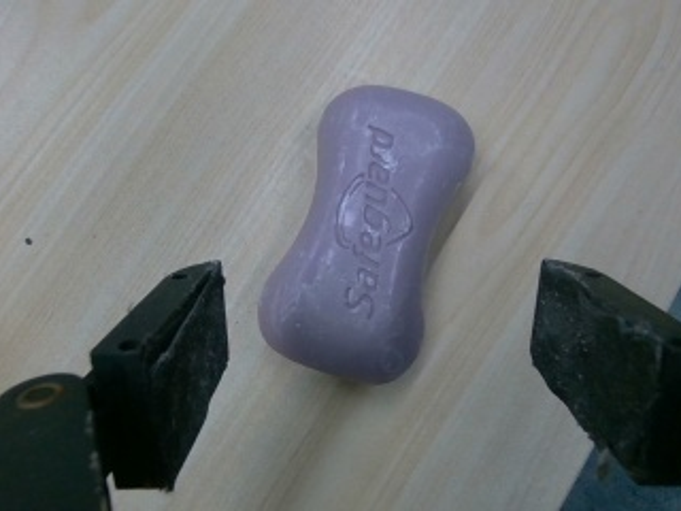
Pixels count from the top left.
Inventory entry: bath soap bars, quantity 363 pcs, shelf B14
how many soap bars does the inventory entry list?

The entry lists 363 pcs.

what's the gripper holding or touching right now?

Nothing, the jaws are open and empty.

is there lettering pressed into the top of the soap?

Yes, it has lettering pressed into its top.

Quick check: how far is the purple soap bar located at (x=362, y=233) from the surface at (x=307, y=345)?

3.6 centimetres

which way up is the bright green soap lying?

The soap is purple, not green; logo side up.

